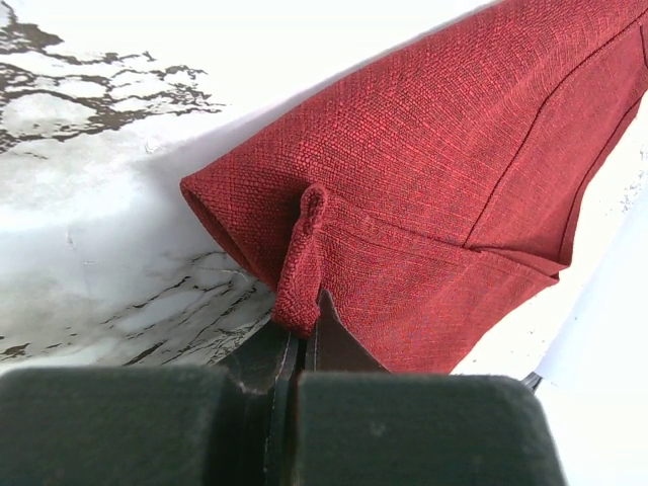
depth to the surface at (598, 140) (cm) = 27.9
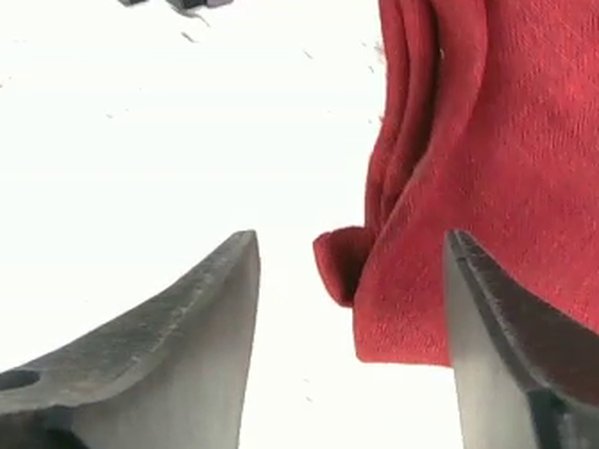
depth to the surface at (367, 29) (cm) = 19.0
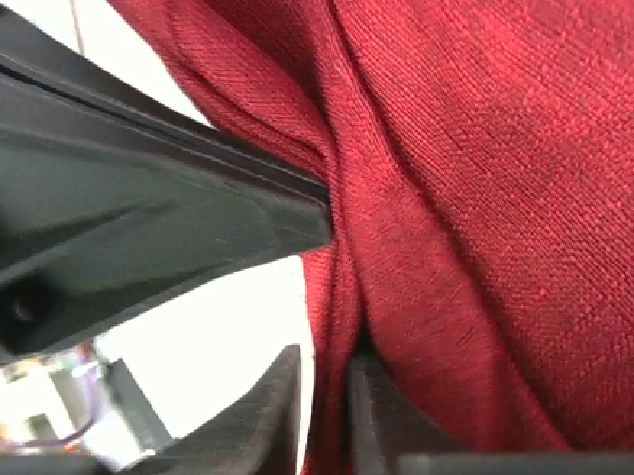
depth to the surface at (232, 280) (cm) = 22.2
